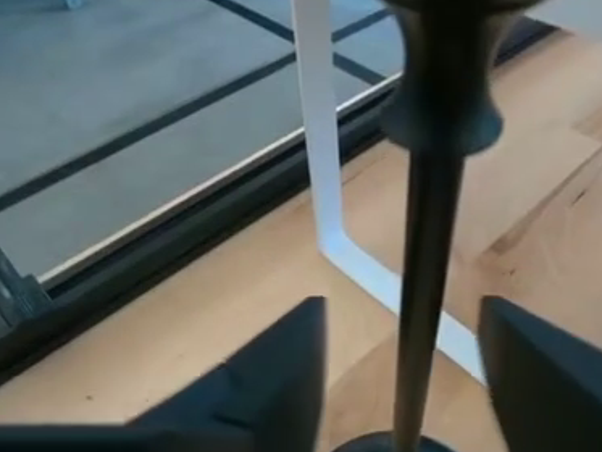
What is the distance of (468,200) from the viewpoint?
0.29 meters

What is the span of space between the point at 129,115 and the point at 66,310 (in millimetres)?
1728

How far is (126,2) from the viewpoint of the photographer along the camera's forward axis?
2.54m

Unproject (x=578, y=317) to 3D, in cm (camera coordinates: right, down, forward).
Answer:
(13.0, 4.3, 23.1)

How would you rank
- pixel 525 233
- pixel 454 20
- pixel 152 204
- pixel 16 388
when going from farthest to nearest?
pixel 152 204
pixel 525 233
pixel 16 388
pixel 454 20

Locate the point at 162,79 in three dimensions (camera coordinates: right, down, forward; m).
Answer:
(-0.502, -0.535, 1.989)

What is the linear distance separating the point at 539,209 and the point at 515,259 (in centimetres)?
4.3

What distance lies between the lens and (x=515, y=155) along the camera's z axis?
31.9 cm

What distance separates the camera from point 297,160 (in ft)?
0.96

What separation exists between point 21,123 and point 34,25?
0.81m

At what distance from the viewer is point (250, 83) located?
1900 mm

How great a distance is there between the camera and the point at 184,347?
0.24 m

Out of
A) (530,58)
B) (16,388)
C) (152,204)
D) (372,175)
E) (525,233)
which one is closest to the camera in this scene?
(16,388)

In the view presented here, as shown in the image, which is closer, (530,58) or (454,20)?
(454,20)

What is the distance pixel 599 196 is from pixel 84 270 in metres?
0.28

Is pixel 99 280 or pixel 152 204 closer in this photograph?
pixel 99 280

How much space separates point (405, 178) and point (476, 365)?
4.84 inches

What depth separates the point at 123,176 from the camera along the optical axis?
5.310ft

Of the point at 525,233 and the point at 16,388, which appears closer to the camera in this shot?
the point at 16,388

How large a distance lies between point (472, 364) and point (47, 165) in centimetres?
173.3

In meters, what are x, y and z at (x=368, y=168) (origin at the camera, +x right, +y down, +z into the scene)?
(0.041, -0.034, 0.310)

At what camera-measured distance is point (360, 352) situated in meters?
0.23

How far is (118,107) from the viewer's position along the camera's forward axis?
189.1cm
